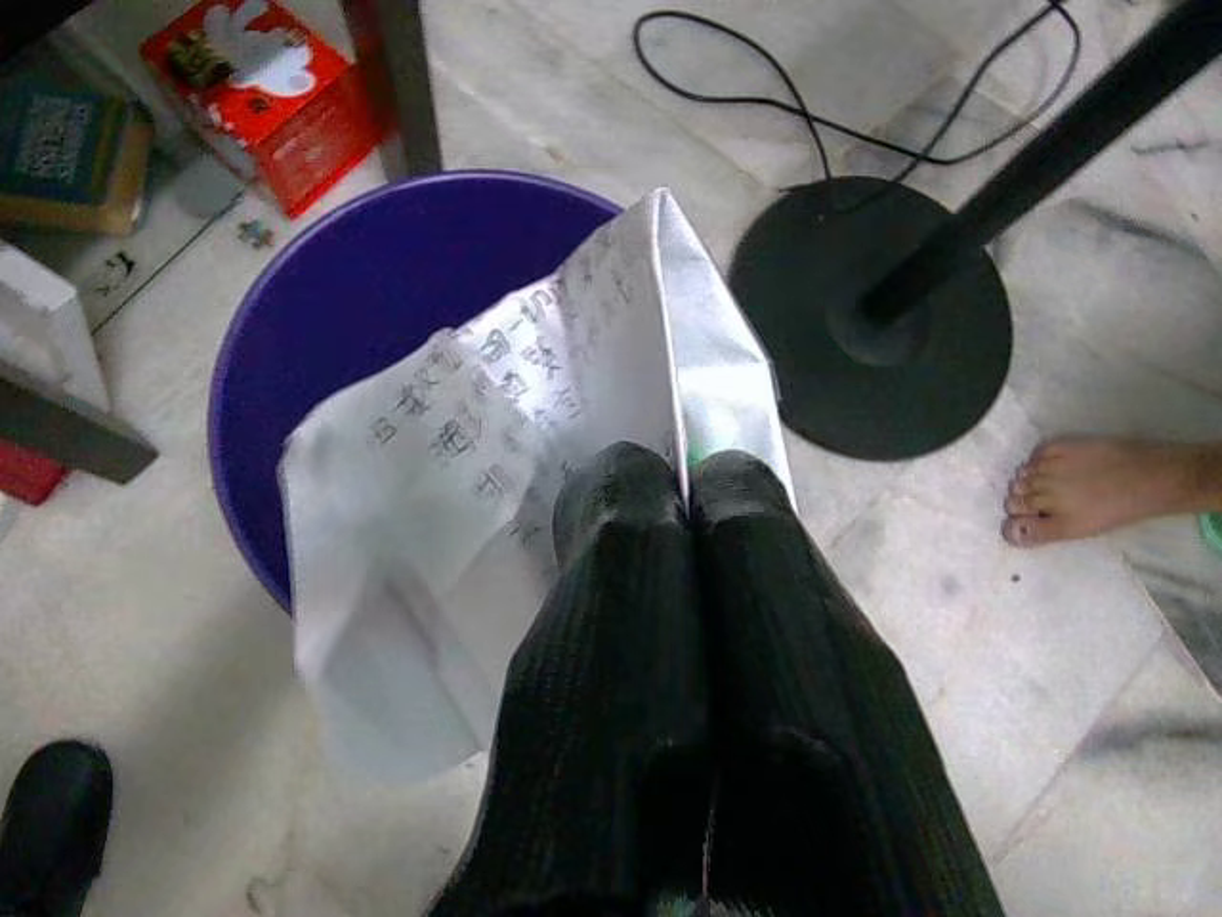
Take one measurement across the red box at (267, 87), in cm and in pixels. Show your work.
True span ≈ 13.1 cm
Endpoints: (208, 140), (320, 40)
Span in the image = sqrt((320 - 208)^2 + (140 - 40)^2) = 150 px
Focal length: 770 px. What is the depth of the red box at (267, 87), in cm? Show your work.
Depth = focal length * true span / span in the image = 770 * 13.1 / 150 = 67.2 cm
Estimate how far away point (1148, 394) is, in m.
0.84
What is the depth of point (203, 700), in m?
0.63
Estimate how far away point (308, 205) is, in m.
0.73
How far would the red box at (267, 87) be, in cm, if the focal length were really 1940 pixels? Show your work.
Depth = focal length * true span / span in the image = 1940 * 13.1 / 150 = 169.4 cm
